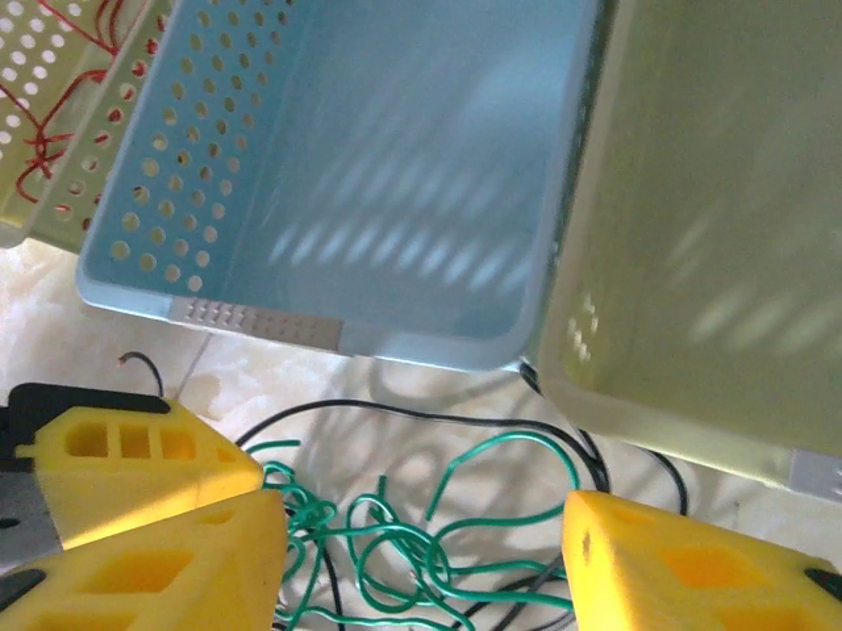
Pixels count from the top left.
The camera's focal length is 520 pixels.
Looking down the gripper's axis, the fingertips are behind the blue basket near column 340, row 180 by 9.3 inches.
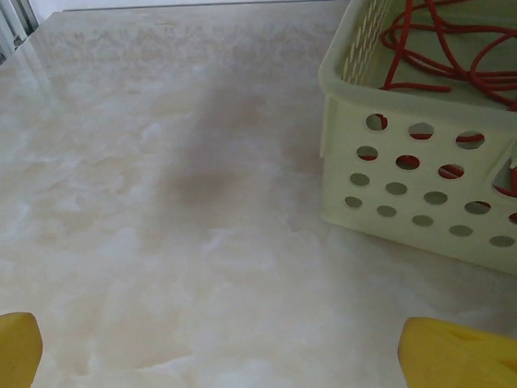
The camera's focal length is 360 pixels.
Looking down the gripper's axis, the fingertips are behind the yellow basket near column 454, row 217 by 2.3 inches.
